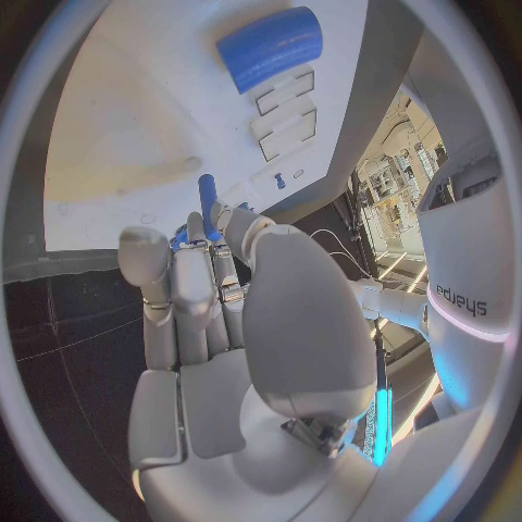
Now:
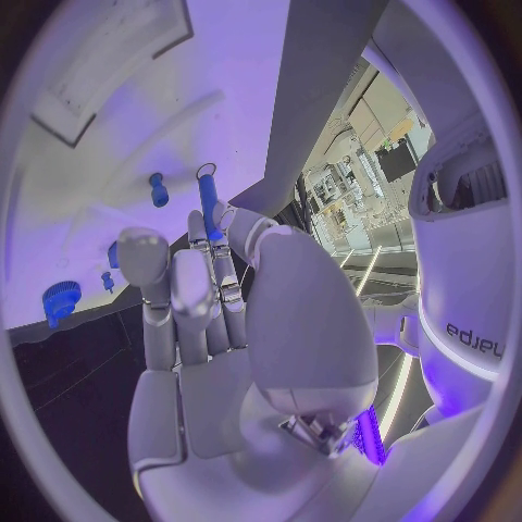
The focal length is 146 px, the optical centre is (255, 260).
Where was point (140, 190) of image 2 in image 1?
[266, 178]
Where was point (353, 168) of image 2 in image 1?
[412, 163]
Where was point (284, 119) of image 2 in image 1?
[340, 144]
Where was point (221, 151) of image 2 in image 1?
[306, 163]
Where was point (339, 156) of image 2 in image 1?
[397, 148]
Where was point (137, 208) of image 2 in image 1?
[260, 186]
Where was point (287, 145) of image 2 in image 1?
[342, 156]
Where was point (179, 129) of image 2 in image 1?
[292, 155]
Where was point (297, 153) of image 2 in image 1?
[349, 159]
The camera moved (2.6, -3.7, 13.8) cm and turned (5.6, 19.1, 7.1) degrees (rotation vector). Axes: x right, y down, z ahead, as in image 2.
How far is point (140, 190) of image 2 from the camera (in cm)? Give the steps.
Match in image 1: (266, 178)
Lens distortion: too large to triangulate
Depth ≈ 9.8 cm
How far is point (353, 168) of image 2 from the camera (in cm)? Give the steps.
Match in image 1: (412, 163)
Lens distortion: too large to triangulate
Depth ≈ 230.2 cm
